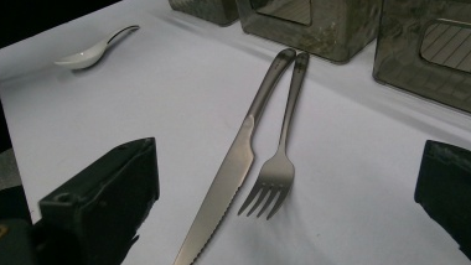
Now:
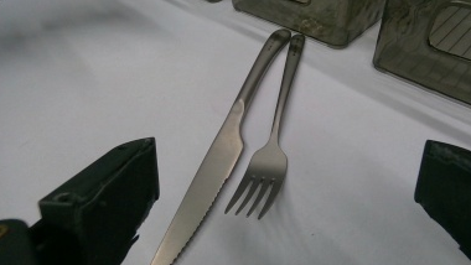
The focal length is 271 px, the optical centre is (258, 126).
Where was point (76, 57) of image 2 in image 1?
[102, 82]
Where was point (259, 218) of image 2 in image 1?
[267, 220]
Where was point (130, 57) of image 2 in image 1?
[150, 80]
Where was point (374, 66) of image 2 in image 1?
[374, 79]
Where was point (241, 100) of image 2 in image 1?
[251, 116]
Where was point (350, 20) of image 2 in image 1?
[349, 38]
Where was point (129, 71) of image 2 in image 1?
[149, 92]
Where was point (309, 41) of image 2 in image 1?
[313, 58]
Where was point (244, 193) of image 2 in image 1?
[255, 199]
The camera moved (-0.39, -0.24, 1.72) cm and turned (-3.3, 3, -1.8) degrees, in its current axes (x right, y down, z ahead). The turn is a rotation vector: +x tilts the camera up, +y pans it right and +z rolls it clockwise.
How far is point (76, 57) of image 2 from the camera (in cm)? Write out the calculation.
Match in image 1: (102, 82)
Lens distortion: small
Corrected for the turn = (102, 82) rotated by (3.3, -3, 1.8) degrees = (82, 59)
Parallax in x = 82 - 76 = 6 px, too small to triangulate
Depth ≈ 28.2 cm
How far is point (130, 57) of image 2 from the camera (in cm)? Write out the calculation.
Match in image 1: (150, 80)
Lens distortion: small
Corrected for the turn = (150, 80) rotated by (3.3, -3, 1.8) degrees = (134, 59)
Parallax in x = 134 - 130 = 4 px, too small to triangulate
Depth ≈ 26.9 cm
